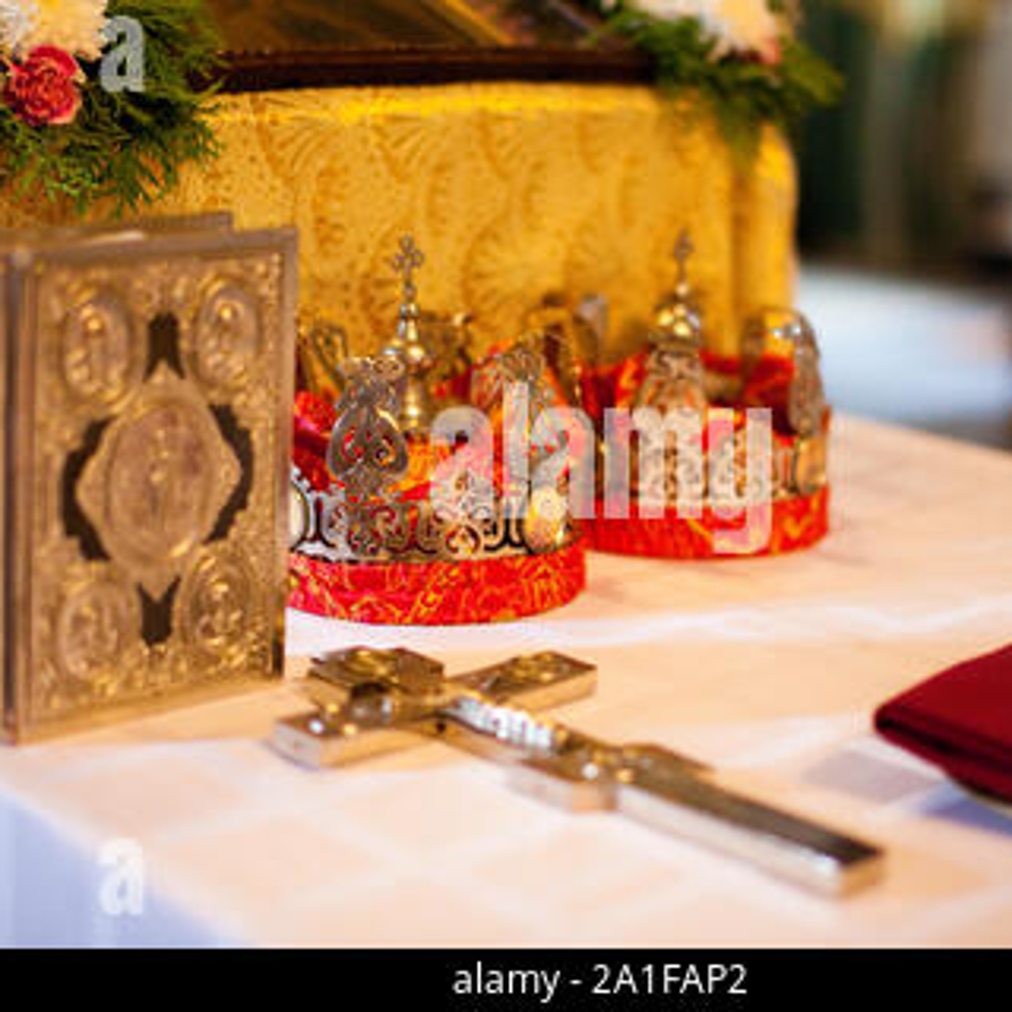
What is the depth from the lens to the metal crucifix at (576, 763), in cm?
98.8
